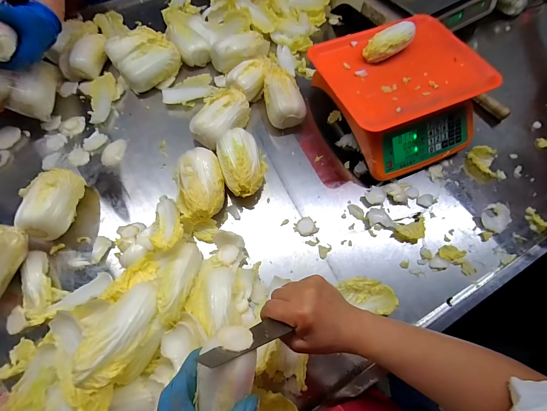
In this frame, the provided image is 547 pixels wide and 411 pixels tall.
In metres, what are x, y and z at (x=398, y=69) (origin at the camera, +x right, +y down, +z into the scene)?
(0.237, -0.258, 0.510)

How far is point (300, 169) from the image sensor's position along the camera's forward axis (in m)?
0.54

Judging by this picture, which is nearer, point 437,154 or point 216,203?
point 216,203

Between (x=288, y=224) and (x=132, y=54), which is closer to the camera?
(x=288, y=224)

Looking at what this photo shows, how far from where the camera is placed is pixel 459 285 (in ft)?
1.47

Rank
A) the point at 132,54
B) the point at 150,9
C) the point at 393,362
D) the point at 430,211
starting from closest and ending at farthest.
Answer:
the point at 393,362 → the point at 430,211 → the point at 132,54 → the point at 150,9

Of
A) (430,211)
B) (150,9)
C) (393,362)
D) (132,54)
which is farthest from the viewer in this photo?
(150,9)

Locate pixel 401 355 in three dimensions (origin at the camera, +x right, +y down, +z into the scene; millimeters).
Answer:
(136, 160, 286)

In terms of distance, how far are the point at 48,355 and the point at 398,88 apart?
0.69 metres

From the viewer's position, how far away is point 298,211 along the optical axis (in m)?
0.50

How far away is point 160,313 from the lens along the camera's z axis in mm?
375

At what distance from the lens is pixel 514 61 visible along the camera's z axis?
71.9cm

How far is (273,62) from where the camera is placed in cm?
64.5

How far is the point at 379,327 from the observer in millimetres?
300

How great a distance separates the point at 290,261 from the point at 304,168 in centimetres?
19.4

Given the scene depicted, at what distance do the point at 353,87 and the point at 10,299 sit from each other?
686 millimetres

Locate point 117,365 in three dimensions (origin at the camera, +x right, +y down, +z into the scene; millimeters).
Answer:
(-192, 197, 331)

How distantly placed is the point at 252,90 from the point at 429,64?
13.72 inches

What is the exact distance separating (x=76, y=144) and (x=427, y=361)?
27.28 inches

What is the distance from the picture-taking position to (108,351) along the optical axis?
1.067ft

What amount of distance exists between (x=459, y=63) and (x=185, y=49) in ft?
1.88

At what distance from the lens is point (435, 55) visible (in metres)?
0.52

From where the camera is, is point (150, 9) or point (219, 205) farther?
point (150, 9)
